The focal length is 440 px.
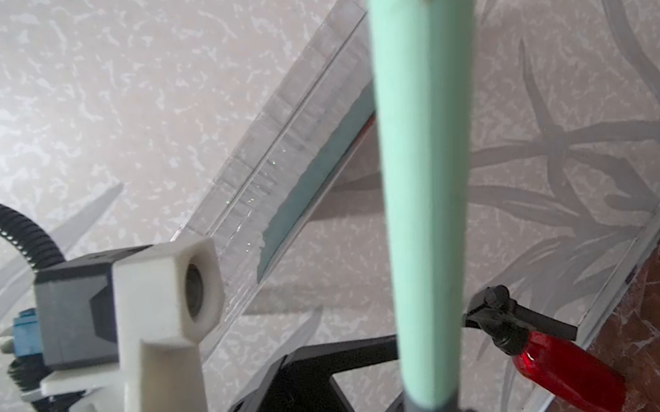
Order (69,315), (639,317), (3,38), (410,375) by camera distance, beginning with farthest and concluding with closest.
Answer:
(3,38)
(639,317)
(69,315)
(410,375)

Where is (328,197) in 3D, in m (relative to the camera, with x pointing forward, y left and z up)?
(0.483, -0.002, 0.010)

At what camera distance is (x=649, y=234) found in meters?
0.447

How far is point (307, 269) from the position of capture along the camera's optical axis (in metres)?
0.504

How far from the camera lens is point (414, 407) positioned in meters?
0.068

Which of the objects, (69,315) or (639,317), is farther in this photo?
(639,317)

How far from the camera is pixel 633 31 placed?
1.421 feet

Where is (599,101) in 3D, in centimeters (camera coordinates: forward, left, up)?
(45.4, -30.9, 11.2)

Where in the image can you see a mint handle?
[421, 83]

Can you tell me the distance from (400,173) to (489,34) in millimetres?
451

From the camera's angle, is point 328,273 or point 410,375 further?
point 328,273

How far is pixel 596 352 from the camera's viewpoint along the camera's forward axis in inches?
16.65

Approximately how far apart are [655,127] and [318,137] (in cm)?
39.7

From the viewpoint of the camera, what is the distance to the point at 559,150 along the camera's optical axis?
0.469 meters

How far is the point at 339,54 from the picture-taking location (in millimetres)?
433

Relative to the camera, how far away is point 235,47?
443 millimetres

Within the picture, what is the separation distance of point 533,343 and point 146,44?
0.425 metres

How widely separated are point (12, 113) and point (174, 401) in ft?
1.255

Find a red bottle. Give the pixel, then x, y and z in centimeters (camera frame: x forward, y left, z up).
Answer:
[567,383], at (36.5, -20.8, -14.6)
